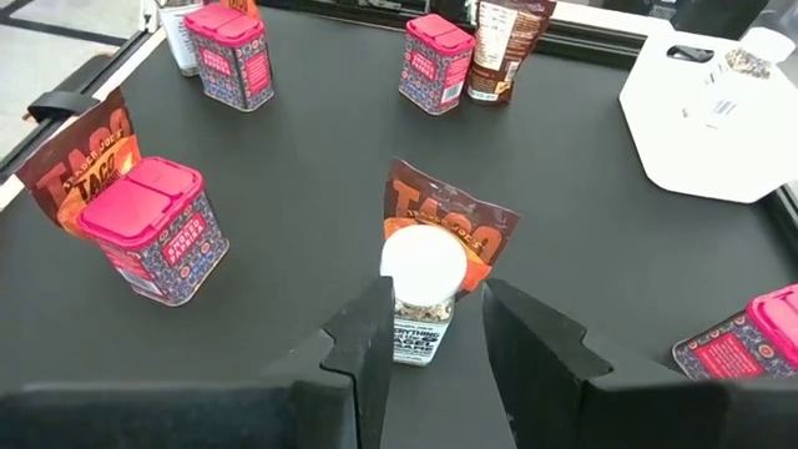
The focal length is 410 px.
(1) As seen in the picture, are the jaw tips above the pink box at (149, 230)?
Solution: No.
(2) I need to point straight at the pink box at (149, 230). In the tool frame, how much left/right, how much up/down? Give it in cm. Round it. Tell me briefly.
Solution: It's 16 centimetres to the left and 3 centimetres down.
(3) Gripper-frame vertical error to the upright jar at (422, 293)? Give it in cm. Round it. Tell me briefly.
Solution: Move the gripper 5 centimetres down.
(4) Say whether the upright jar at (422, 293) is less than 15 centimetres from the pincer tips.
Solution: Yes
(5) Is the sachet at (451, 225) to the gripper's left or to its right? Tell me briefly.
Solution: The sachet at (451, 225) is positioned to the gripper's right.
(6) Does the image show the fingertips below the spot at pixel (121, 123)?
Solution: Yes.
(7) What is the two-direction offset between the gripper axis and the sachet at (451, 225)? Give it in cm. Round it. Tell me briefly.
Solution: It's 2 centimetres to the right and 3 centimetres down.
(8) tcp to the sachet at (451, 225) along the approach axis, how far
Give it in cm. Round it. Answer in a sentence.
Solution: In the pointing direction, the distance still to close between the jaws and the sachet at (451, 225) is 12 centimetres.
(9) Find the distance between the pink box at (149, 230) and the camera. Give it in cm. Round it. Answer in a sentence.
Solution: The pink box at (149, 230) appears at a camera distance of 24 centimetres.
